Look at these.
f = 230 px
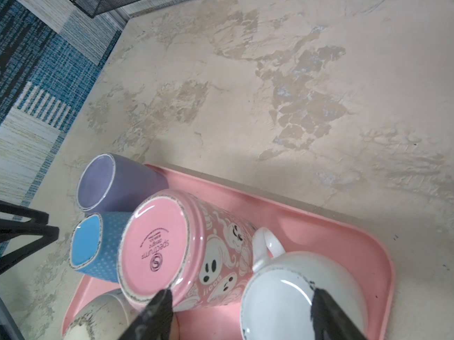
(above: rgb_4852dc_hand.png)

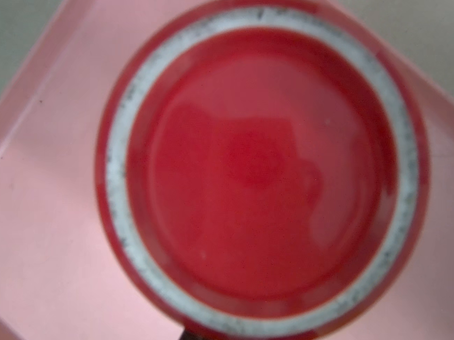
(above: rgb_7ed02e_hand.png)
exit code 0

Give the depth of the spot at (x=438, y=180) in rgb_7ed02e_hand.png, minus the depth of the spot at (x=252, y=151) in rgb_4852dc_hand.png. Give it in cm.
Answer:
-18.5 cm
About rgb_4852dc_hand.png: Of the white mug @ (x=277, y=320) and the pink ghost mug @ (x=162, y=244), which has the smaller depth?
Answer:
the white mug
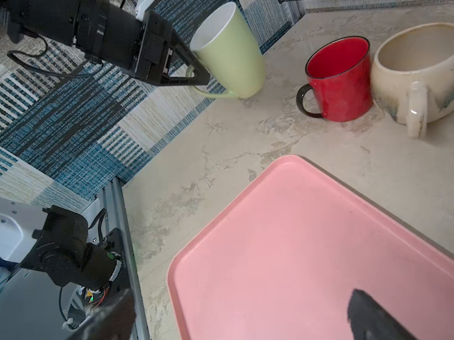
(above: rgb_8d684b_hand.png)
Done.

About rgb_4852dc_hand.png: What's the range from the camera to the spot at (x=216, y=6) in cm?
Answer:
roughly 48.9 cm
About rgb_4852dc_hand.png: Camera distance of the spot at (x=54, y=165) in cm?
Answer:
roughly 60.0 cm
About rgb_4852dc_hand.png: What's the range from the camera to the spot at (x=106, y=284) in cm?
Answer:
roughly 35.9 cm
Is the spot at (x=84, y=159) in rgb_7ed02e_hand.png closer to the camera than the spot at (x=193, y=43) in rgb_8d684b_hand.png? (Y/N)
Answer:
Y
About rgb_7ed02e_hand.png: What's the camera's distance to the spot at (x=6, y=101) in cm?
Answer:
roughly 14.6 cm
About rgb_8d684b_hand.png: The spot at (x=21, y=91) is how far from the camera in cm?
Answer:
roughly 54.9 cm
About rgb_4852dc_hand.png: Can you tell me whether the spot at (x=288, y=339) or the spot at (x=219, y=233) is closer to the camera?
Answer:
the spot at (x=288, y=339)
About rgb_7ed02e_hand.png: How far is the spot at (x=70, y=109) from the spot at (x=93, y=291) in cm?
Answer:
roughly 10.6 cm
